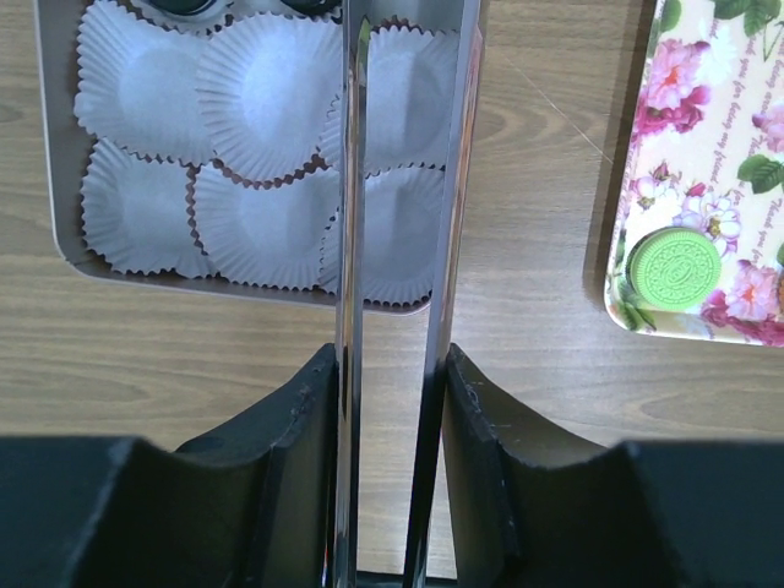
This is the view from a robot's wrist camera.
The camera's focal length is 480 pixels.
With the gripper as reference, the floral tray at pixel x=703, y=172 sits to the right.
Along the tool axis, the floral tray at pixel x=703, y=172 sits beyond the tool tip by 13 centimeters.
